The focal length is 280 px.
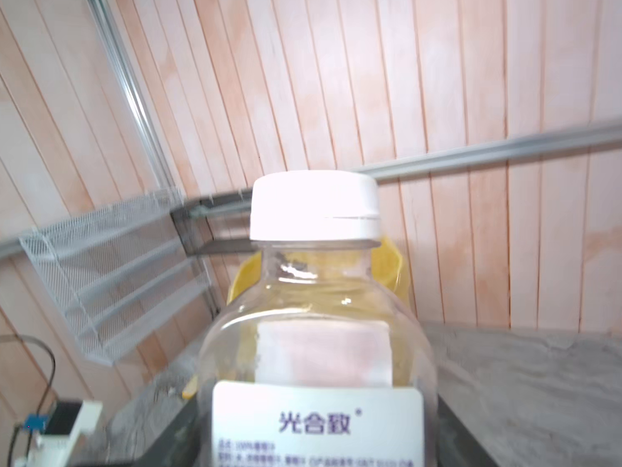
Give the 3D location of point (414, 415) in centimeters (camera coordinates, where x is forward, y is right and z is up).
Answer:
(5.8, 2.2, -3.6)

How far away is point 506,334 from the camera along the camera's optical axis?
589 mm

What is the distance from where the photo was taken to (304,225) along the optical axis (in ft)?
0.231

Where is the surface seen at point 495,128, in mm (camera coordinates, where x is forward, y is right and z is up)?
(512, 347, 183)

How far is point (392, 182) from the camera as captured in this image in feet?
2.108

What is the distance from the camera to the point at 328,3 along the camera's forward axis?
577mm

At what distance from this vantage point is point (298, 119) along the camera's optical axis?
2.309 feet

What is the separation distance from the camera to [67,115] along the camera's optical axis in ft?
2.318

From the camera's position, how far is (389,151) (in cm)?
62.2

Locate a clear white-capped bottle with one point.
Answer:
(319, 354)

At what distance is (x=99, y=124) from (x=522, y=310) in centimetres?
114.3

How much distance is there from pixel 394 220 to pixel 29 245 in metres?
0.805

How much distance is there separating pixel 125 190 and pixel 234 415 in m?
0.931

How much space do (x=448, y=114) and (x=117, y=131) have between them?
86.8cm

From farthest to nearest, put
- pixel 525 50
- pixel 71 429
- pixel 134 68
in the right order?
1. pixel 134 68
2. pixel 525 50
3. pixel 71 429

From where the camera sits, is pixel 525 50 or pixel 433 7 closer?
pixel 525 50

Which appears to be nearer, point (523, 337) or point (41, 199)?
point (523, 337)

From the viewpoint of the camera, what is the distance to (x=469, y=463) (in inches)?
2.15
